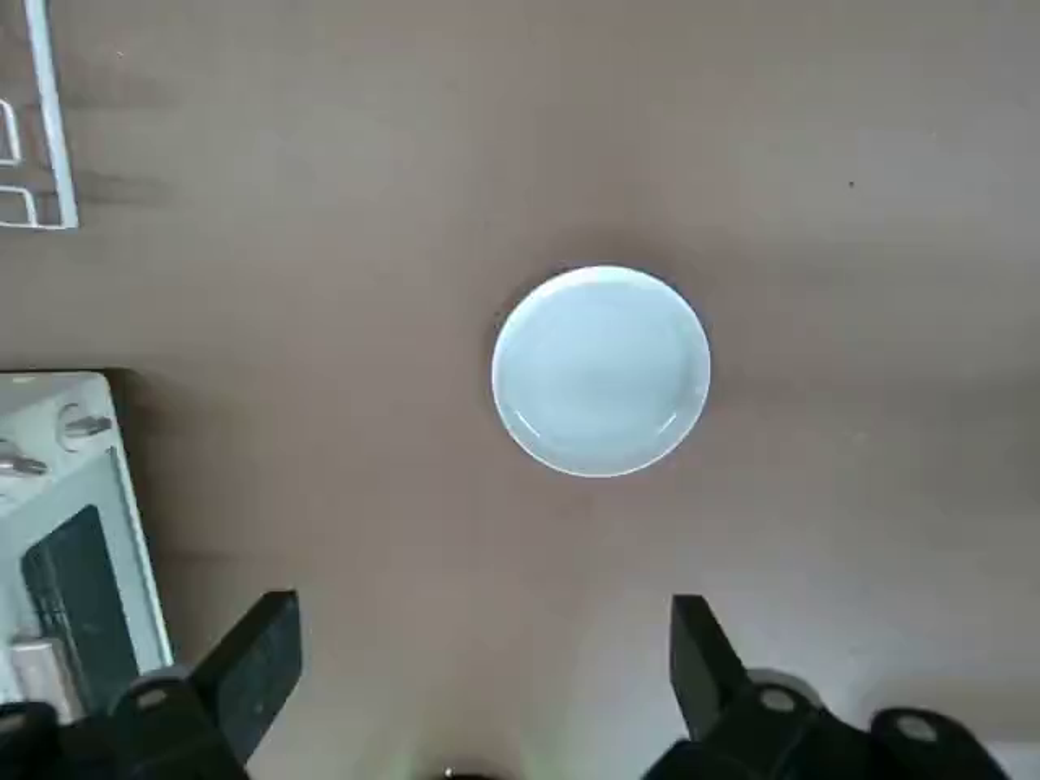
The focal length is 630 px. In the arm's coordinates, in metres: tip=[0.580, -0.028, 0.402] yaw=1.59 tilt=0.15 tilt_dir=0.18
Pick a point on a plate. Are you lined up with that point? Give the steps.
Plate: pixel (602, 361)
Going straight down, the gripper lands at: (509, 334)
Gap right in the image ≈ 0.080 m
Gap up in the image ≈ -0.027 m
Image right, in the arm's axes = (cos(yaw), sin(yaw)) = (cos(1.59), sin(1.59)) = (-0.019, 1.000)
Image up, in the arm's axes = (-sin(yaw), cos(yaw)) = (-1.000, -0.019)
Move = gap right · image right + gap up · image up = 0.080 · (-0.019, 1.000) + (-0.027) · (-1.000, -0.019) = (0.025, 0.081) m
New position = tip + move = (0.580, -0.028) + (0.025, 0.081) = (0.605, 0.053) m
Length of the move = √(0.025² + 0.081²) = 0.085 m
Lined up (within 0.02 m)? 0.085 ≥ 0.02, so no
